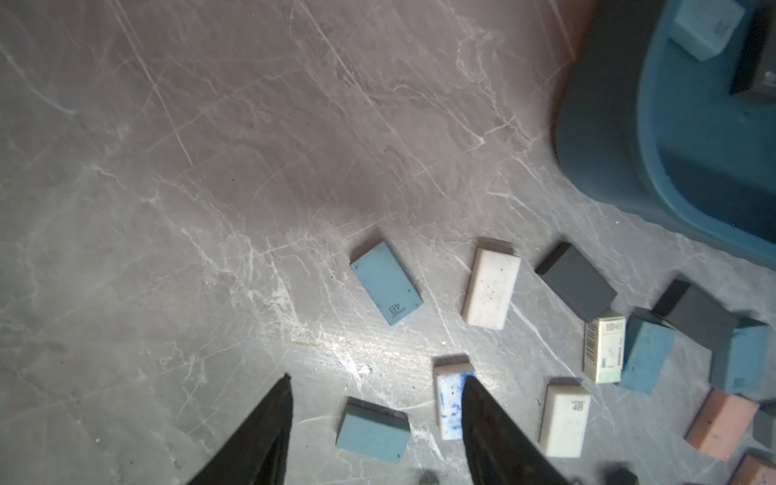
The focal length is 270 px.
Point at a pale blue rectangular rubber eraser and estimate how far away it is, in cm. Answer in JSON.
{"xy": [650, 337], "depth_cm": 17.2}
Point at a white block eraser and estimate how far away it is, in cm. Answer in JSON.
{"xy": [497, 266], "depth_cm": 16.1}
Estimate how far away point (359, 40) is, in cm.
14.9
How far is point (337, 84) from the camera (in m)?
0.152
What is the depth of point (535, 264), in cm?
17.2
